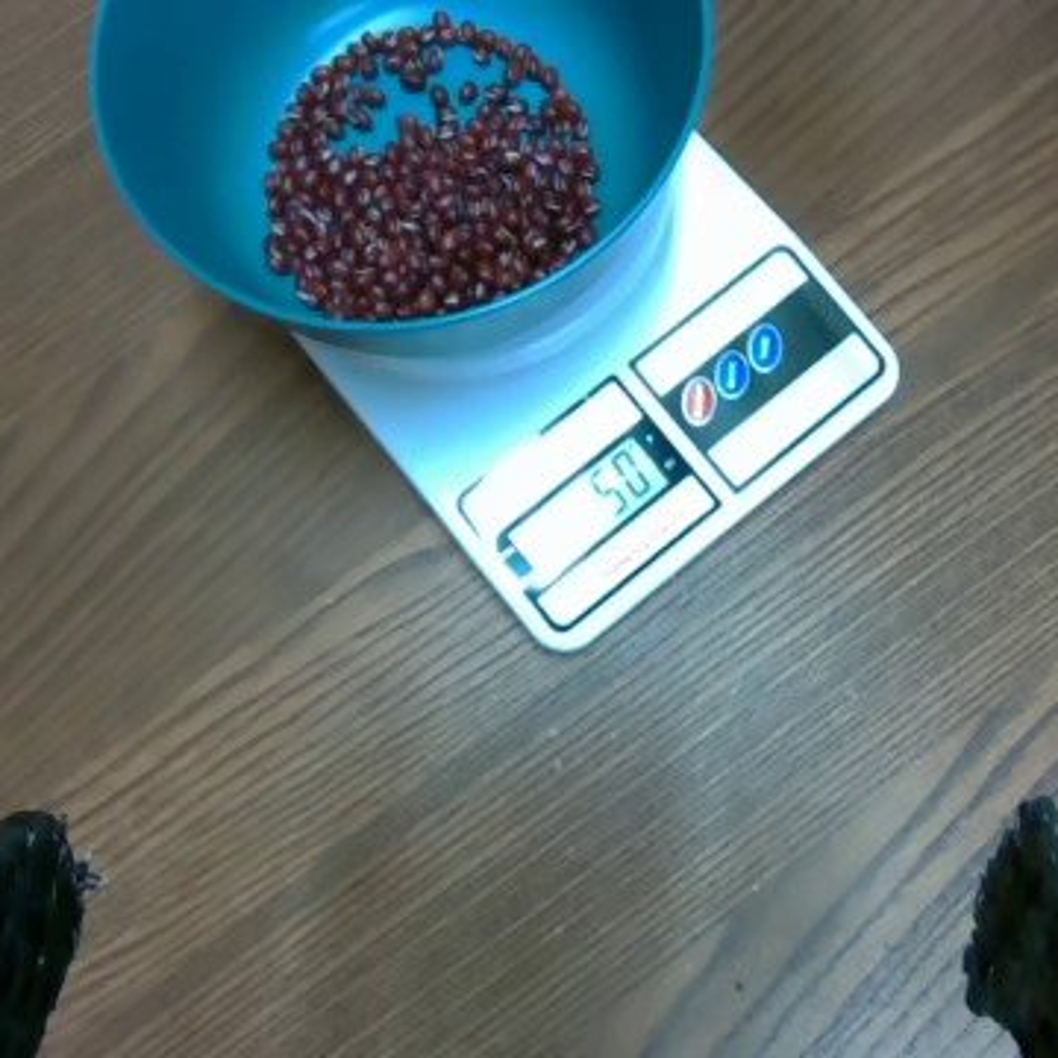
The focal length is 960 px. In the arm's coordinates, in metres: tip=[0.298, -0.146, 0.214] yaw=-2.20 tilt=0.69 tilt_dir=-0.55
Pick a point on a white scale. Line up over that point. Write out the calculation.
White scale: at (589, 451)
Going straight down, the gripper lands at: (583, 789)
Error right in the image ≈ 0.002 m
Error up in the image ≈ 0.106 m
Image right, in the arm's axes = (cos(yaw), sin(yaw)) = (cos(-2.20), sin(-2.20)) = (-0.589, -0.808)
Image up, in the arm's axes = (-sin(yaw), cos(yaw)) = (0.808, -0.589)
Move = error right * image right + error up * image up = 0.002 * (-0.589, -0.808) + 0.106 * (0.808, -0.589) = (0.084, -0.064) m
Goal = tip + move = (0.298, -0.146) + (0.084, -0.064) = (0.382, -0.210) m
Distance to move = sqrt(0.084^2 + (-0.064)^2) = 0.106 m
Lined up already (within 0.02 m)? 0.106 >= 0.02, so no
